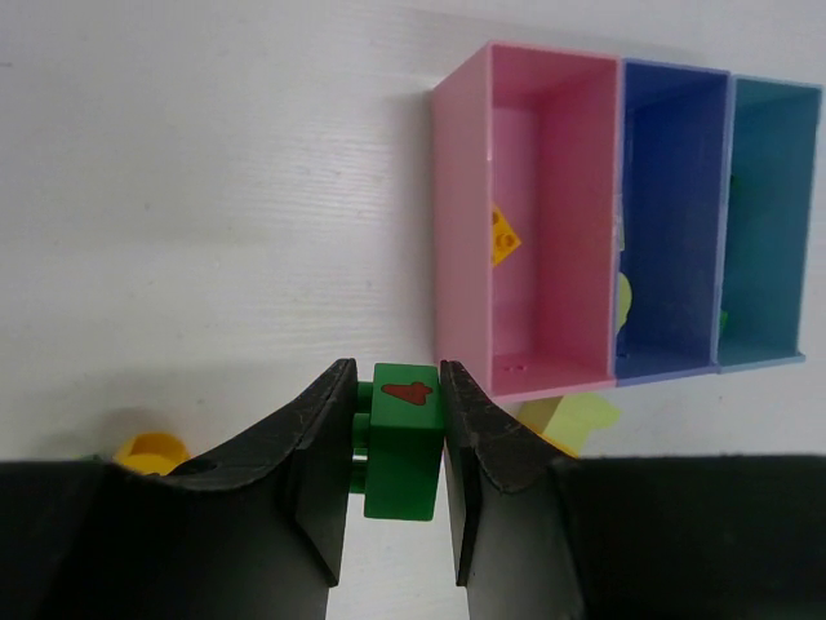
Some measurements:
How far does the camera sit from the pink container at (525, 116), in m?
0.308 m.
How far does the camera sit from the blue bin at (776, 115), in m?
0.318 m.
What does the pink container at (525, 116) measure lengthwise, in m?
0.165 m.
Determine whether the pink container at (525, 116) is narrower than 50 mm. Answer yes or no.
No.
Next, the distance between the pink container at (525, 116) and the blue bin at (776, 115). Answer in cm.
16.3 cm.
